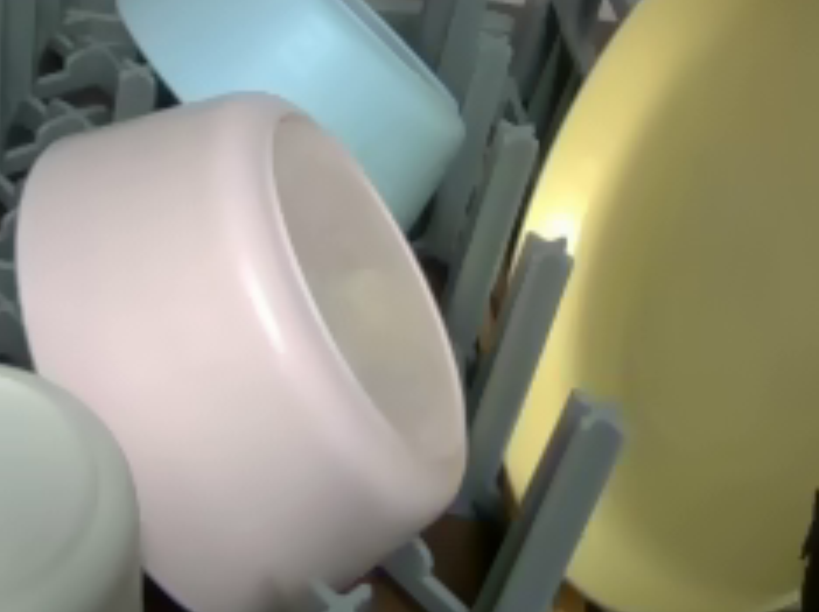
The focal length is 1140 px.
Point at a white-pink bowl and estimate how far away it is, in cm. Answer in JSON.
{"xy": [225, 295], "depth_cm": 20.7}
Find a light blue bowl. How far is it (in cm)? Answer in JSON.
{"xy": [246, 22], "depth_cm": 30.8}
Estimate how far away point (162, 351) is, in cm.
20.6
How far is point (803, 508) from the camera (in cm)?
22.3
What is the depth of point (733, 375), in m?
0.266
